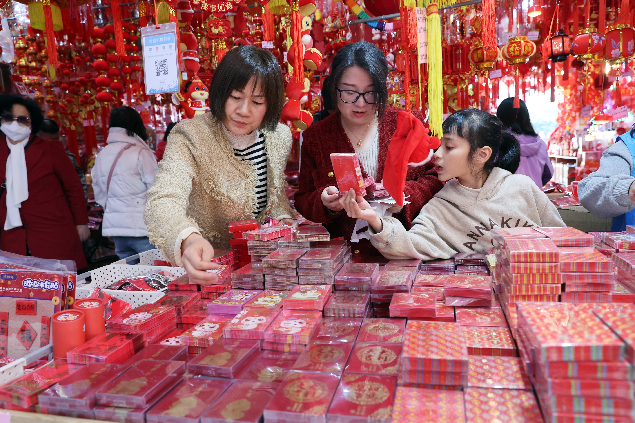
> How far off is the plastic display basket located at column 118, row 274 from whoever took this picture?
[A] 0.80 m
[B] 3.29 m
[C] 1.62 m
[C] 1.62 m
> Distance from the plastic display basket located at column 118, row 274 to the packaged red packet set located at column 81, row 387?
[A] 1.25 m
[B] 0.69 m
[B] 0.69 m
